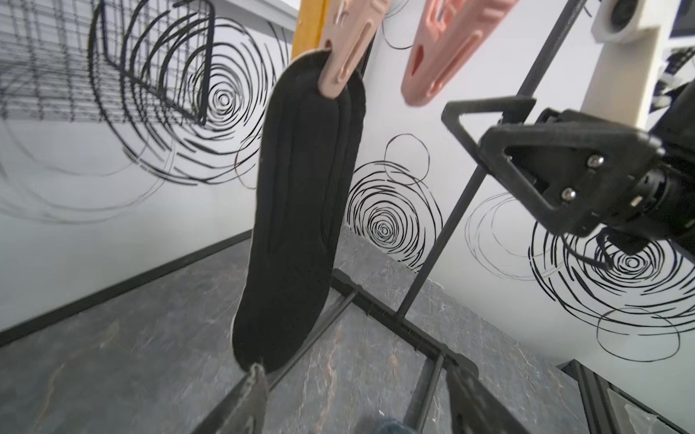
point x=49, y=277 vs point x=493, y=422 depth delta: 29.2 cm
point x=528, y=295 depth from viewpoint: 58.3 cm
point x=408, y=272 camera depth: 64.8 cm
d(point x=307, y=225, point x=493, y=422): 13.9 cm
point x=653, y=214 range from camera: 19.5 cm
